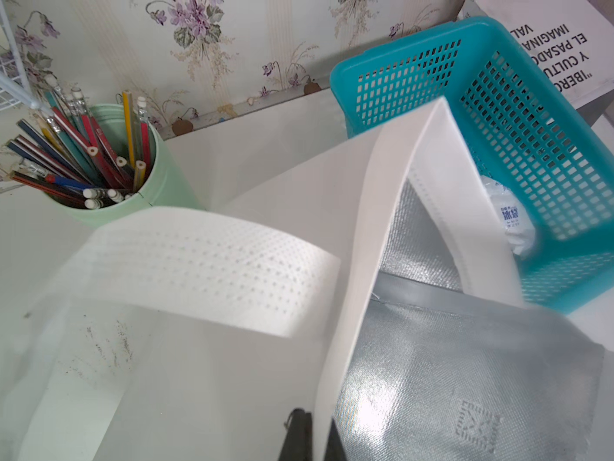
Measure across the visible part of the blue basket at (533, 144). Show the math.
Actual size ≈ 35.7 cm
Opposite edges: (392, 42), (606, 289)
Size in the image = √((606 − 392)² + (289 − 42)²) = 327 px
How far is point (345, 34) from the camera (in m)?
0.469
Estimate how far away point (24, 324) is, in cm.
35.7
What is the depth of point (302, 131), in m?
0.456
